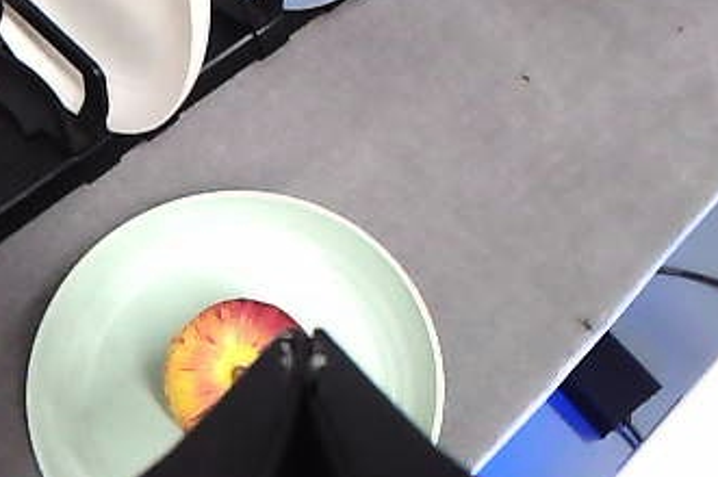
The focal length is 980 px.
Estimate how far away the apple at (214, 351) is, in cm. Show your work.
Actual size ≈ 6.0 cm
Edges: (168, 396), (265, 303)
Apparent size = √((265 − 168)² + (396 − 303)²) = 134 px
Depth = focal length × actual size / apparent size = 980 × 6.0 / 134 = 43.9 cm
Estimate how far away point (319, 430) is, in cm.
10.3
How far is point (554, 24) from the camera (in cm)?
62.0
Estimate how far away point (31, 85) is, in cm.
55.7
